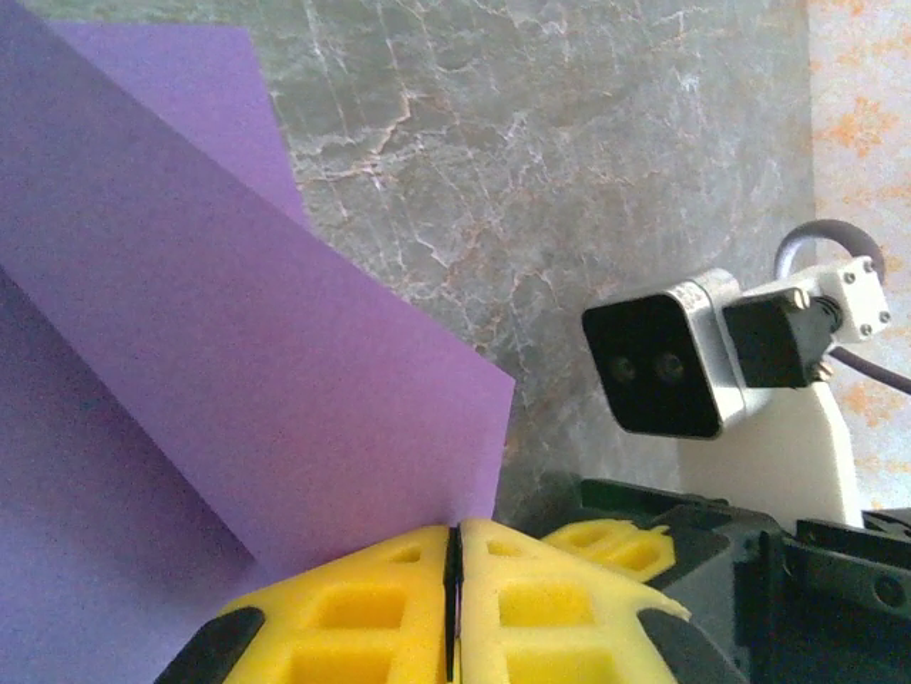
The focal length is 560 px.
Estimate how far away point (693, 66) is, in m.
0.287
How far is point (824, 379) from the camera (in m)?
0.129
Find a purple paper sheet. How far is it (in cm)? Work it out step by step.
Location: (333, 423)
Edge pixels: (128, 411), (279, 211)
Size in pixels = √((279 − 128)² + (411 − 211)²) = 251 px
Real size ≈ 3.2 cm
Depth = focal length × real size / size in pixels = 560 × 3.2 / 251 = 7.1 cm
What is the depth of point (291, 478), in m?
0.077
